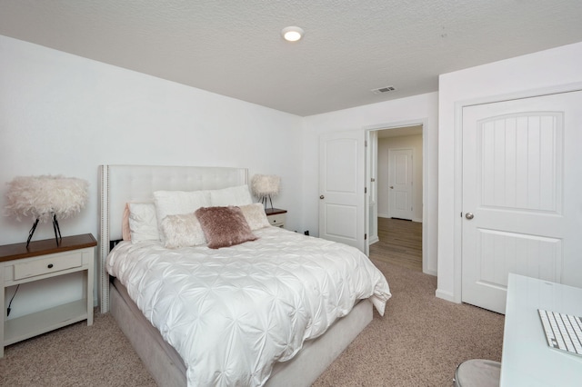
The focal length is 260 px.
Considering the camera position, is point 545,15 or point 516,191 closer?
point 545,15

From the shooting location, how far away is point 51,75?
7.47 feet

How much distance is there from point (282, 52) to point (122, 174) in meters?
1.98

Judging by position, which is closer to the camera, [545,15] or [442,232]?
[545,15]

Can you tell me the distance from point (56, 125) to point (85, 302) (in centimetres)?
165

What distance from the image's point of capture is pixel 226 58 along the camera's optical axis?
94.6 inches

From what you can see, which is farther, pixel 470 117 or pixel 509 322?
pixel 470 117

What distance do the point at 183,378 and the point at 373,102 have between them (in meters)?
3.87

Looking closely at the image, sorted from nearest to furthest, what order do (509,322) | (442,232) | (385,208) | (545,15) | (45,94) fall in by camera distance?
1. (509,322)
2. (545,15)
3. (45,94)
4. (442,232)
5. (385,208)

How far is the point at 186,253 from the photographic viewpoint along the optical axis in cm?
202

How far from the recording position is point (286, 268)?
68.3 inches

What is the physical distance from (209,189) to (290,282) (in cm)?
214

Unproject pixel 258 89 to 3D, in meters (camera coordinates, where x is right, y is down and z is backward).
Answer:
(-0.41, -1.34, -3.28)

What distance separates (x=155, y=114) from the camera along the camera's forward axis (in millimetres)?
2914

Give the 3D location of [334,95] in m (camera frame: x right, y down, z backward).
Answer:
(0.60, -1.35, -3.52)

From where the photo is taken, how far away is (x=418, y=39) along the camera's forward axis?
2.06 m

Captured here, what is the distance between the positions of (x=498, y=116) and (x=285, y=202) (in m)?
3.12

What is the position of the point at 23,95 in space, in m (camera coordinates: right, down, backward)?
(-2.27, -0.83, -2.16)

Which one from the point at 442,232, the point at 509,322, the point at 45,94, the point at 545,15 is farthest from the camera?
the point at 442,232

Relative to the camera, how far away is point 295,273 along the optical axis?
166cm

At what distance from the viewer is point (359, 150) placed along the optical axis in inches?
161

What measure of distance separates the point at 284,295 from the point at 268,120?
3316 mm

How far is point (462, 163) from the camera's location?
266 cm
